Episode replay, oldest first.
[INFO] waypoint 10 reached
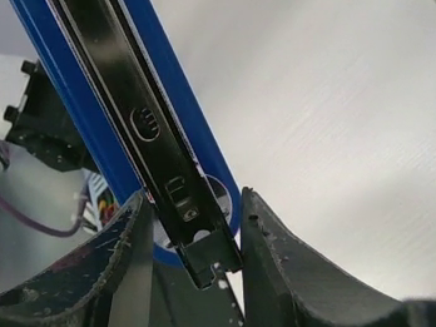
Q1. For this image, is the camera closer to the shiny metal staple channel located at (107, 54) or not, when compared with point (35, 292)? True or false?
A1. false

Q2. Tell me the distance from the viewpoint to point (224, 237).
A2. 14.4 cm

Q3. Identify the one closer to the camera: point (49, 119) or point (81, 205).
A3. point (49, 119)

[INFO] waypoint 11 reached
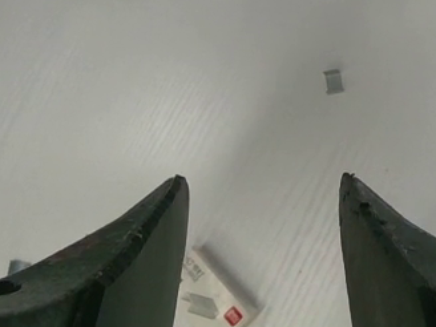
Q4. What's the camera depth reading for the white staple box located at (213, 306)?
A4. 30.6 cm

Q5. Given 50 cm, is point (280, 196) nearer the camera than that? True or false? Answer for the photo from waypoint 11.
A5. true

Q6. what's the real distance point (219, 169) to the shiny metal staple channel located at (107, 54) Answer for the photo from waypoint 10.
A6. 4.9 cm

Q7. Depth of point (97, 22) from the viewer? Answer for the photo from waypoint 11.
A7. 37.7 cm

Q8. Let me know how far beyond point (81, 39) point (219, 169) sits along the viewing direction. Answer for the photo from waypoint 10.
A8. 2.8 cm

